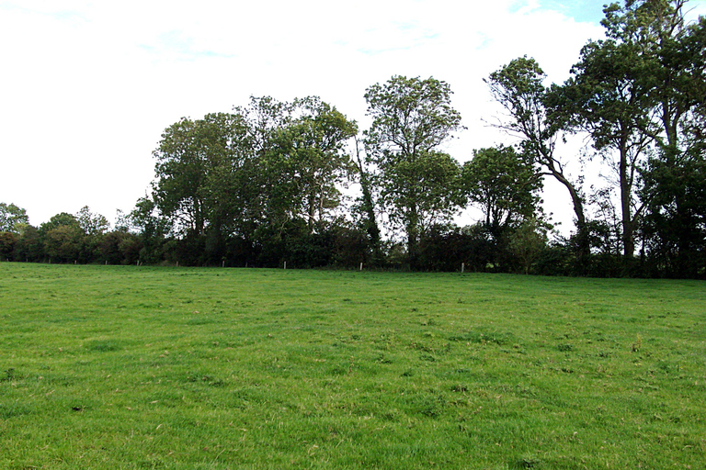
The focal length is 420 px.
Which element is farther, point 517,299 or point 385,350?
point 517,299

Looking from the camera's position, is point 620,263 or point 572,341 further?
point 620,263

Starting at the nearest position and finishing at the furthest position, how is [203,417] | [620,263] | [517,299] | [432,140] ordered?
[203,417]
[517,299]
[620,263]
[432,140]

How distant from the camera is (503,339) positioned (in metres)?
11.8

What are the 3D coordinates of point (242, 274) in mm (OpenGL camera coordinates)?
(-9674, -3492, -36656)

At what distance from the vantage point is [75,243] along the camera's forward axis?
74875 mm

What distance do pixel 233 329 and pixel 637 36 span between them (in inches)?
1595

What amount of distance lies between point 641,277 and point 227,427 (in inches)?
1481

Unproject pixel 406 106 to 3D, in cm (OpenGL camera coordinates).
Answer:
(580, 1383, -4528)

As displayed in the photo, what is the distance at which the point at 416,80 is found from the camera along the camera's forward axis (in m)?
45.3

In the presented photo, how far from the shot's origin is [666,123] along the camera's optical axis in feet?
114

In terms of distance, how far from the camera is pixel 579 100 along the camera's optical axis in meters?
35.3

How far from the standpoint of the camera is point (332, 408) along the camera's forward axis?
21.8ft

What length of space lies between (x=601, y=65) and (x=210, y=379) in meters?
39.3

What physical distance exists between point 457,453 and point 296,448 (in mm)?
2026

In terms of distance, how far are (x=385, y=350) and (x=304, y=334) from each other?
2828 mm

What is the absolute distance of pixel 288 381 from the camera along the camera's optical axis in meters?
8.02

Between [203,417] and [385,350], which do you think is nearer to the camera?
[203,417]

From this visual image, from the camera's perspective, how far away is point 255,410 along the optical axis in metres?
6.50

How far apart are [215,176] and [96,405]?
48.5m

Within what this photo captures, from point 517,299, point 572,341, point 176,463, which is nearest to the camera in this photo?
point 176,463

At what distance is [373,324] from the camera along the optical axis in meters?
14.0

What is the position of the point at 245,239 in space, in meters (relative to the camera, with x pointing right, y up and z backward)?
(-14.44, -0.56, -56.59)
